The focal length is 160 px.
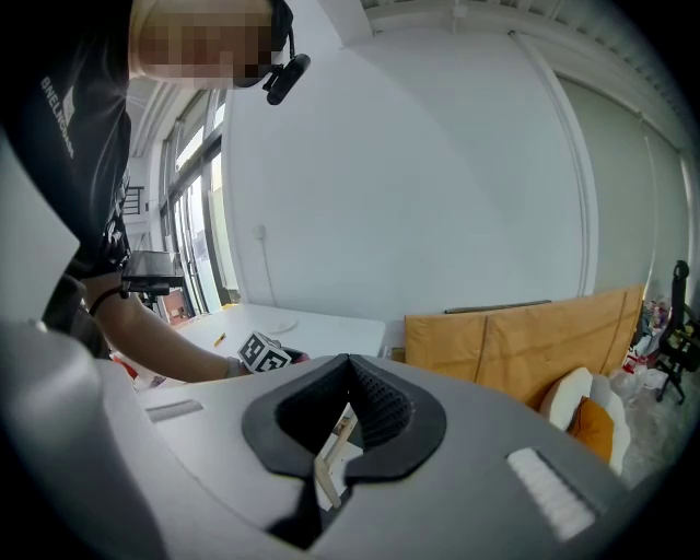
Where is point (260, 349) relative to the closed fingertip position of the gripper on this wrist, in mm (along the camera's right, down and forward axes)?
(-174, 92, 184)

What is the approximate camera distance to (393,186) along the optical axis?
694 mm

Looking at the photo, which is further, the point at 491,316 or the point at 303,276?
the point at 303,276

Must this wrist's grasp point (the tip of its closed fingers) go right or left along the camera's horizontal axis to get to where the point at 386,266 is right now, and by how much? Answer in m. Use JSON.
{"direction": "right", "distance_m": 0.176}

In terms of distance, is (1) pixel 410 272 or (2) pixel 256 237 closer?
(1) pixel 410 272

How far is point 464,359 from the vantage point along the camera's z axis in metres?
0.668

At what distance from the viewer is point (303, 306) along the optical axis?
102.1 cm

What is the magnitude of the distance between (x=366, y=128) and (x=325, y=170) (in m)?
0.297

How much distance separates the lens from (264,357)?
28.1 cm

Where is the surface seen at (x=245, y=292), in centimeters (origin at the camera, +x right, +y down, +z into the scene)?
(-84.3, 12.8, 118.0)

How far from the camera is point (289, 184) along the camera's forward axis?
2.804ft

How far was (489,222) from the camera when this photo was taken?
59.4 cm

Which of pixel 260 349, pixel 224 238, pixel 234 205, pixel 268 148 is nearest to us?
pixel 260 349

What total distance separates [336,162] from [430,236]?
591mm

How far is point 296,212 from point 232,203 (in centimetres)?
64.7

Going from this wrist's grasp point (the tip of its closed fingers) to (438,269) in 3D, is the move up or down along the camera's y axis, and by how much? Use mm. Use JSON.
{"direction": "up", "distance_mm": 85}

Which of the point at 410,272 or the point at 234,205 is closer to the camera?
the point at 410,272

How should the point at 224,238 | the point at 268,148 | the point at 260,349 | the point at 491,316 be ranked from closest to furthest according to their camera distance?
the point at 260,349 → the point at 491,316 → the point at 268,148 → the point at 224,238

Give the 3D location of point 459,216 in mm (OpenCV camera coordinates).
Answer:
(475, -267, 633)

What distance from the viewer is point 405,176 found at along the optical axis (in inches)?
26.21

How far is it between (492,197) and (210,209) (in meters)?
2.619

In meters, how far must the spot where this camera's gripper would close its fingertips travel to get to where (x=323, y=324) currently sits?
0.654

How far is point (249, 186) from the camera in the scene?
0.953 meters

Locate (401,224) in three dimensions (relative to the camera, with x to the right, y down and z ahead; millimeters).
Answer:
(229, -238, 725)

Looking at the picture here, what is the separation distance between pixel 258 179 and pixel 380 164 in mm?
790

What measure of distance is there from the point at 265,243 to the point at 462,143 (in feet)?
4.011

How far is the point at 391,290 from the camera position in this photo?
0.815m
